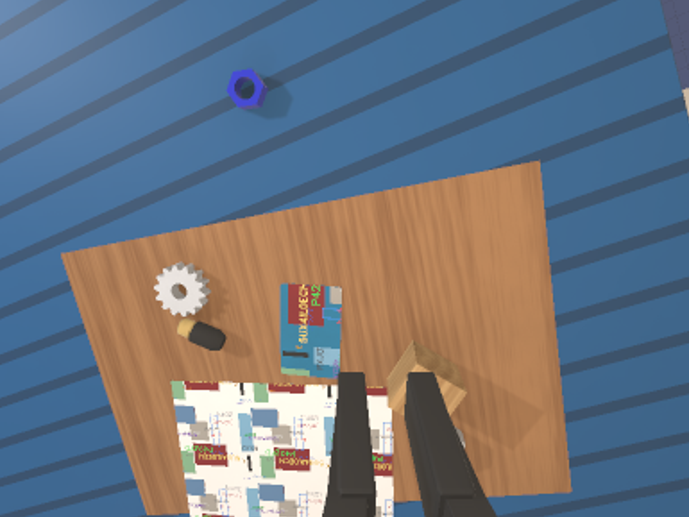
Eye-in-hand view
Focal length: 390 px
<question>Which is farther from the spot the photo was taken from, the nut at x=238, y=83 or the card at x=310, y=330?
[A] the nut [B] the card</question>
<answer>[B]</answer>
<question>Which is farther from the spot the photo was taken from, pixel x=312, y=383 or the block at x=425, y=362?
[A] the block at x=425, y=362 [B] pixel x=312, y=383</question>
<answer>[B]</answer>
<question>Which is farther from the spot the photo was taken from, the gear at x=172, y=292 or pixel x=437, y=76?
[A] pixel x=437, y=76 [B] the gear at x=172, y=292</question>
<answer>[B]</answer>
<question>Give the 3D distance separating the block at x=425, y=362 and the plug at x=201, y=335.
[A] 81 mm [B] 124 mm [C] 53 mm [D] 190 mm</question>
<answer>[D]</answer>
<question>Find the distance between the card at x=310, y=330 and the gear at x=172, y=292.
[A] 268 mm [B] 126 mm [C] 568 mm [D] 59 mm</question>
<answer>[B]</answer>
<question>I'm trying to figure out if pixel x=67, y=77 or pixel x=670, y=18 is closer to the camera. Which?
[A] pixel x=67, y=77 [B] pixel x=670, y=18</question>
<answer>[A]</answer>
